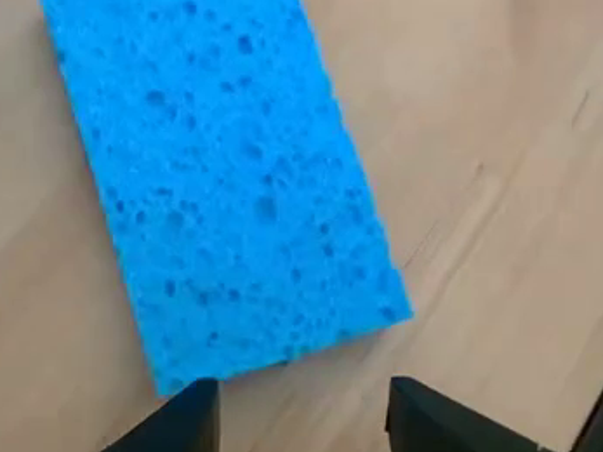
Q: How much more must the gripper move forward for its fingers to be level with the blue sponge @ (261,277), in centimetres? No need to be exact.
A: 3 cm
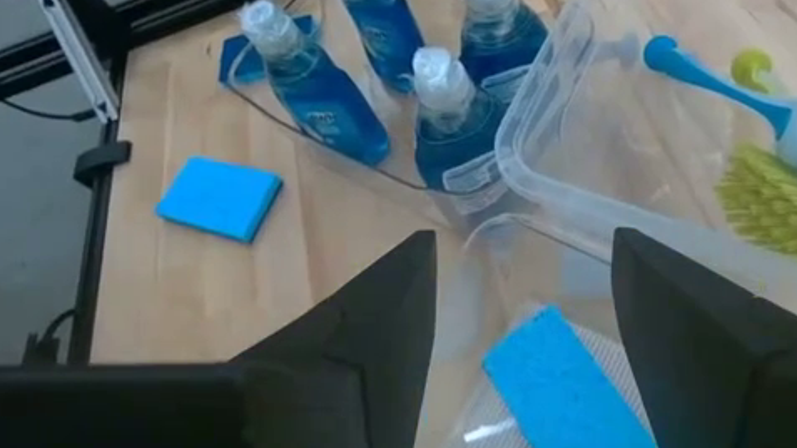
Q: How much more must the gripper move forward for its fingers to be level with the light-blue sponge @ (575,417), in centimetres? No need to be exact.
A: 15 cm
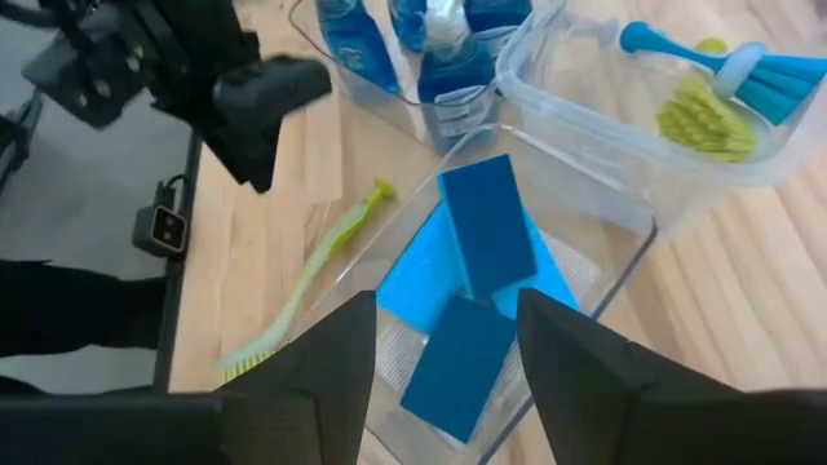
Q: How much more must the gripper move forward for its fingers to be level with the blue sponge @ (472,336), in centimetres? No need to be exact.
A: 20 cm
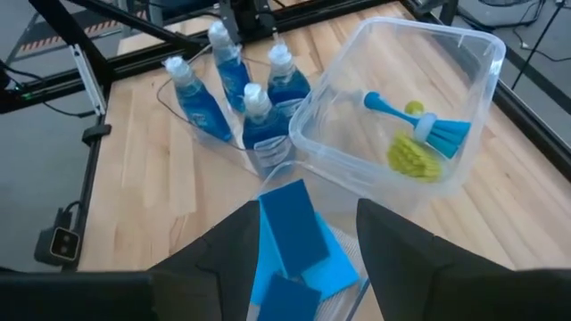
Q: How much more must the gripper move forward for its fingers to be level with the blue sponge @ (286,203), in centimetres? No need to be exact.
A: 22 cm
